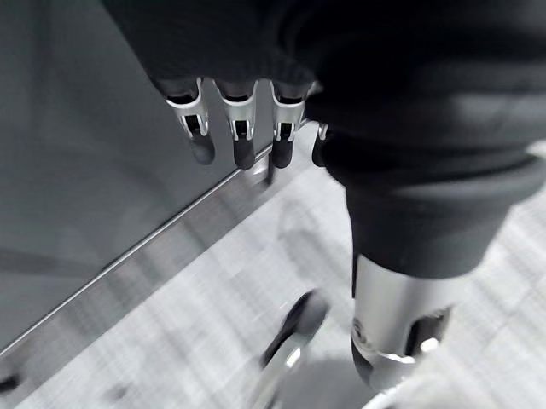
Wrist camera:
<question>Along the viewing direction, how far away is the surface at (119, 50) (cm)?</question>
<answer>15 cm from the camera.</answer>
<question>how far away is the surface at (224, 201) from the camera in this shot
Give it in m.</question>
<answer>Roughly 0.67 m.</answer>
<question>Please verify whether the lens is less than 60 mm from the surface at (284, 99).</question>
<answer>no</answer>
